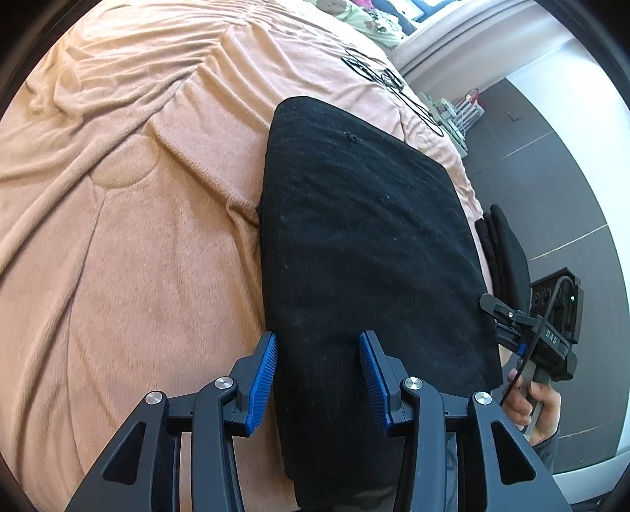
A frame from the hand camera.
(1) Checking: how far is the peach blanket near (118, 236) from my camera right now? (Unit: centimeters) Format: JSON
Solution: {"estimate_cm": 10.0}
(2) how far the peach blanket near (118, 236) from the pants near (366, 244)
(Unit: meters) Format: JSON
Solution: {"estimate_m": 0.148}
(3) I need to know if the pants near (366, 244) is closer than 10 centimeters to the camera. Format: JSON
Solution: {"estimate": false}
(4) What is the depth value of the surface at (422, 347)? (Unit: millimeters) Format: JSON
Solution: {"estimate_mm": 146}
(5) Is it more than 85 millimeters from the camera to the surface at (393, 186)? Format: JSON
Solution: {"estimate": true}
